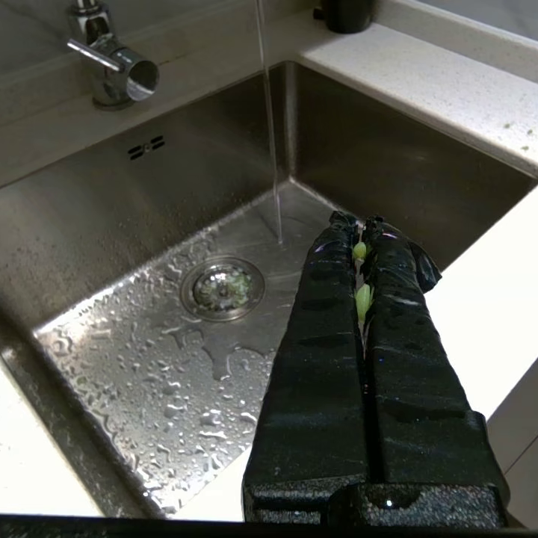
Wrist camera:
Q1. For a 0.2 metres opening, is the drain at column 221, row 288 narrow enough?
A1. yep

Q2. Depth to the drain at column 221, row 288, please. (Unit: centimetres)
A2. 66.6 centimetres.

